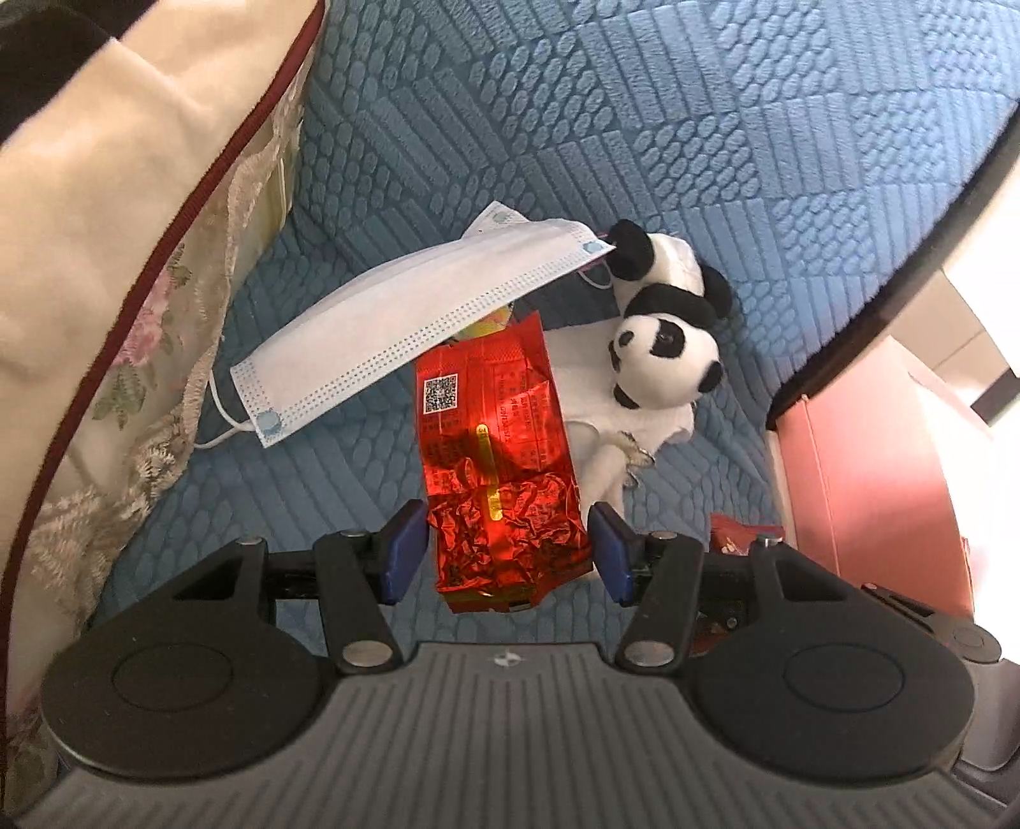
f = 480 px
From the face mask at pixel 415,300 to the red foil packet at pixel 504,505 it is 10.2 cm.
In reality, the red foil packet at pixel 504,505 is 4.8 cm wide.
A ruler laid along the red foil packet at pixel 504,505 would read about 9.5 cm.
